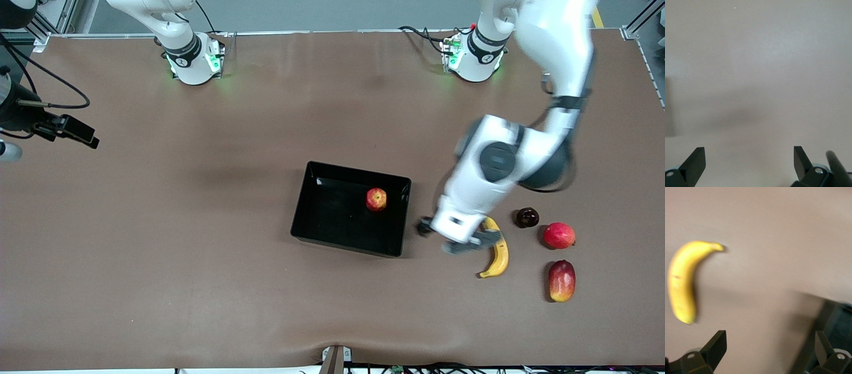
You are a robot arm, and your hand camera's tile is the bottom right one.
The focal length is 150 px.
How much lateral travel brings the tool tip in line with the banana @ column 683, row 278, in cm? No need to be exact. Roughly 20 cm to the left for the banana @ column 683, row 278.
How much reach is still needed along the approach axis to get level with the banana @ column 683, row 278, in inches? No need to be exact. 6 in in the pointing direction.
